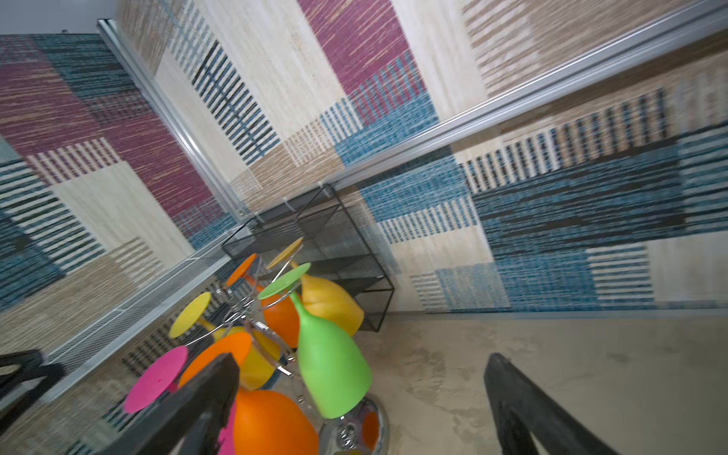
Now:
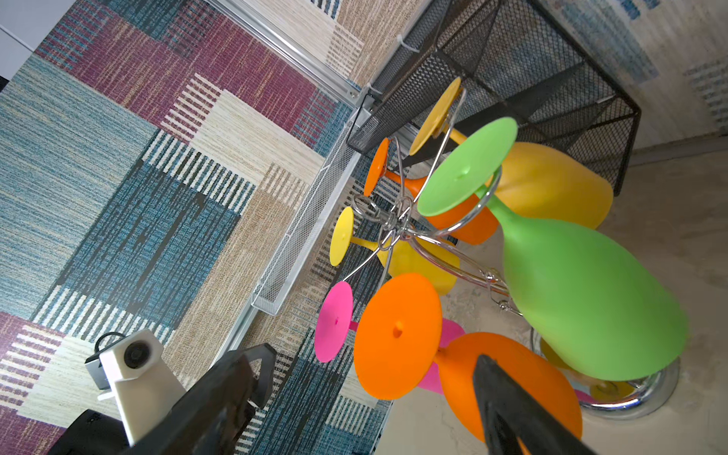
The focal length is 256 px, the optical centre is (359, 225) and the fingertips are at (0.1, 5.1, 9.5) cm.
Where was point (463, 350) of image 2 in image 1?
[256, 393]
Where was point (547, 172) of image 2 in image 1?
[336, 300]
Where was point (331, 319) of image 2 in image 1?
[155, 378]
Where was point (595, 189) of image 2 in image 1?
[354, 313]
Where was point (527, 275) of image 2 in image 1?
[307, 347]
